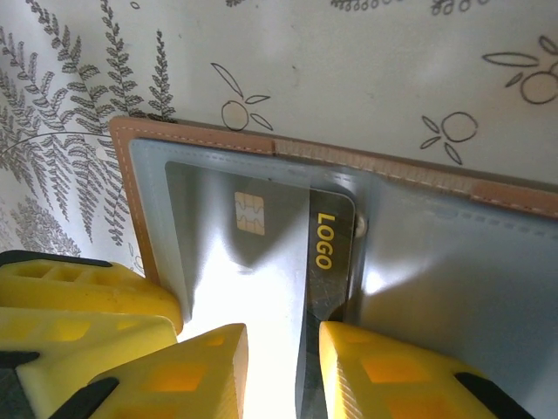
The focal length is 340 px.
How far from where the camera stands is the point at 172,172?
0.333 feet

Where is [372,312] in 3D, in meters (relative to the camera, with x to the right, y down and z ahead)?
(0.022, 0.025, 0.083)

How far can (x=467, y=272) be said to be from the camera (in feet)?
0.22

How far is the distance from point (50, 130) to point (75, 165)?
0.02 metres

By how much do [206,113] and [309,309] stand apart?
6.1 centimetres

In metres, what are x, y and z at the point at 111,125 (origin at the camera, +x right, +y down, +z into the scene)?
(-0.057, -0.028, 0.113)

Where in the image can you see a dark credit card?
(262, 227)

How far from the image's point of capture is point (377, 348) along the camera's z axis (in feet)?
0.24

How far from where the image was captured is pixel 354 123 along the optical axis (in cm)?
7.2

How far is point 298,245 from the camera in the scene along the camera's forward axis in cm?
8.7

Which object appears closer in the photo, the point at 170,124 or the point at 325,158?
the point at 325,158

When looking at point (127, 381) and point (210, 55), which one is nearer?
point (127, 381)

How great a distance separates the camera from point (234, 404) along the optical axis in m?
0.07

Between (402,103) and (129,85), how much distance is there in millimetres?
82

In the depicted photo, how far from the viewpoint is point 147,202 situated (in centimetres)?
11.3

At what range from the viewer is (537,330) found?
0.06 metres

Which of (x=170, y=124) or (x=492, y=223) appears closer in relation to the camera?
(x=492, y=223)

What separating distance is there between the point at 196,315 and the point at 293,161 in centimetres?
7.5
